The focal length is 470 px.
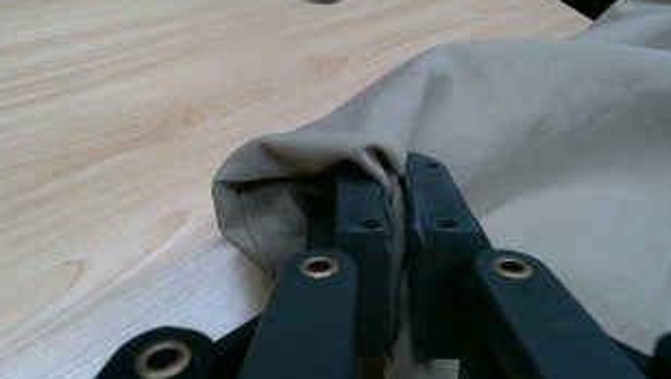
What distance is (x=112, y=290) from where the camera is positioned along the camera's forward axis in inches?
8.08

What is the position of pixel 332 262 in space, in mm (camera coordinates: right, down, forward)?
(-1, 11, 74)

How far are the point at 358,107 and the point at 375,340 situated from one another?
0.211ft

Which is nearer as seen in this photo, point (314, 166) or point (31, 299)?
point (314, 166)

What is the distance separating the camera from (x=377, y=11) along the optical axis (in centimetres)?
40.1

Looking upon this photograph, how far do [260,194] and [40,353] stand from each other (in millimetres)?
126

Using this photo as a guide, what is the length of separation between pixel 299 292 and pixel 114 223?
0.613 feet

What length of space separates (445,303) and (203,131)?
0.220m

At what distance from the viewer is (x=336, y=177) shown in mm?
109

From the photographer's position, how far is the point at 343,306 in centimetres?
6.5

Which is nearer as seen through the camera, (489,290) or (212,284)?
(489,290)

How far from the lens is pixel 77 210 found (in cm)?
22.6

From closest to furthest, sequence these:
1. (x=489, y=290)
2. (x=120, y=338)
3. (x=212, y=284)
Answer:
(x=489, y=290), (x=120, y=338), (x=212, y=284)

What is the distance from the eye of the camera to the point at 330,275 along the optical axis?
0.072 m

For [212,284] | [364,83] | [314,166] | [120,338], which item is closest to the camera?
[314,166]

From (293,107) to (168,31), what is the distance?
109 mm

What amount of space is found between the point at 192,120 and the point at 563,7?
41.5cm

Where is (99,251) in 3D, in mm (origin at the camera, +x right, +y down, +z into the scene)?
(-107, 28, 215)

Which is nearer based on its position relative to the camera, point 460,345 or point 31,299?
point 460,345

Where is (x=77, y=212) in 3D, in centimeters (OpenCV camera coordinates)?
(-12.2, 1.1, 22.5)

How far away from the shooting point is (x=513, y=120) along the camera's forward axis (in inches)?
5.78

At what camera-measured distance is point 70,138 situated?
251 mm

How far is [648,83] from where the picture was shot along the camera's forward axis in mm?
162
